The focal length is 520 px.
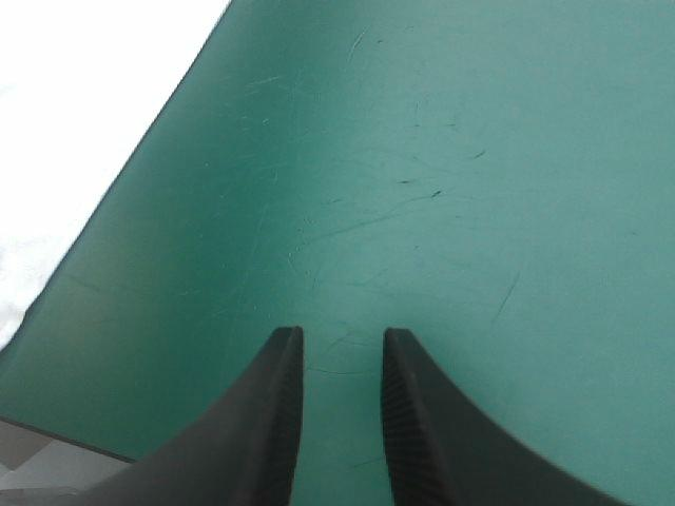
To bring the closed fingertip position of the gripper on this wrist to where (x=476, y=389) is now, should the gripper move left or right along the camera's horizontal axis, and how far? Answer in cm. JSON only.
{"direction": "right", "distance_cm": 6.9}

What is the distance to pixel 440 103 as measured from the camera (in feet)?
0.98

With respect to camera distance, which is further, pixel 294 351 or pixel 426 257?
pixel 426 257

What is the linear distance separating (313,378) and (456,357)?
75 millimetres

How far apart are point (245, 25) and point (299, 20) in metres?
0.04

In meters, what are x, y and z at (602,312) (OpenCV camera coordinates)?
(0.133, 0.042, 0.263)

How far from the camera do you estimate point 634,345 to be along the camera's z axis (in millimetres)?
258

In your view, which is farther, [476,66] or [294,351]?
[476,66]

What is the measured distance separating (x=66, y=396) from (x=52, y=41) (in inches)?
8.98

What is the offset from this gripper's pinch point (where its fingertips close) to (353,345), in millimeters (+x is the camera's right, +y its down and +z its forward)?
(8, 30, 155)

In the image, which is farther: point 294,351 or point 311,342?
point 311,342

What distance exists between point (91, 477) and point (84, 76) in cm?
24.1

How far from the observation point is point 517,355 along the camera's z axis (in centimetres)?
26.5

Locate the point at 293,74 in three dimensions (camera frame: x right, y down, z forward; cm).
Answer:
(-2.6, -9.4, 31.7)

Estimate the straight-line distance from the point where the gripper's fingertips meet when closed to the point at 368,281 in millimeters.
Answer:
162

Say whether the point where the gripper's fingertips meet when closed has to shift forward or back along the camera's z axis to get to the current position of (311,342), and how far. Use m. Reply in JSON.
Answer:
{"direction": "forward", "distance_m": 0.159}

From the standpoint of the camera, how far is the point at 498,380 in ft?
0.86

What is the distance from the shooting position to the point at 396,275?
28.2 cm

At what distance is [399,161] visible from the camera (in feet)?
0.97

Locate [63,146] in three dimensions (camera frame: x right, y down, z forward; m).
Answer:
(-0.171, -0.052, 0.331)

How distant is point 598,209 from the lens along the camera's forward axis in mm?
274

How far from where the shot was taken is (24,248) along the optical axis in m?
0.32

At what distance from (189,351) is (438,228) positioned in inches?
6.04

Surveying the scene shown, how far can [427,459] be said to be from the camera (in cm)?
7.2

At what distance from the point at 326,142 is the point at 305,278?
0.08 m
